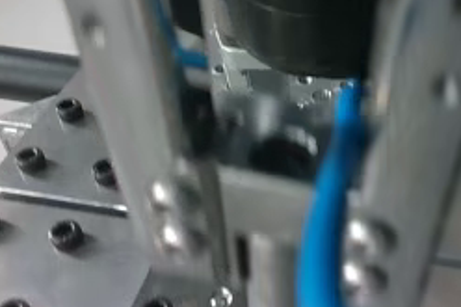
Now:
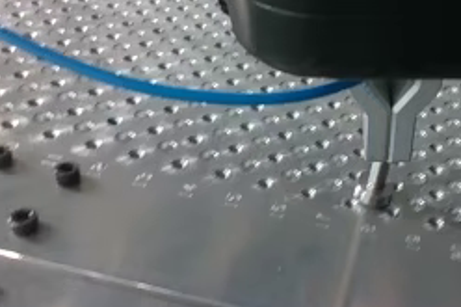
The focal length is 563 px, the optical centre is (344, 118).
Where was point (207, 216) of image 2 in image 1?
out of view
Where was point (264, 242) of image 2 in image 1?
out of view
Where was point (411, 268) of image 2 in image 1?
out of view
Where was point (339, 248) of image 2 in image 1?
out of view
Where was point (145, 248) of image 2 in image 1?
out of view
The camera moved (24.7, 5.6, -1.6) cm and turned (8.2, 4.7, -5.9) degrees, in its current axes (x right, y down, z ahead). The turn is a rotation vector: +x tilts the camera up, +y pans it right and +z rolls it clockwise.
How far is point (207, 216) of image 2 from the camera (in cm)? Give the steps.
Same point in image 1: out of view, so can't triangulate
Depth ≈ 23.5 cm
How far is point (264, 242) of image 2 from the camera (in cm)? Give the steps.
Same point in image 1: out of view, so can't triangulate
Depth ≈ 22.9 cm
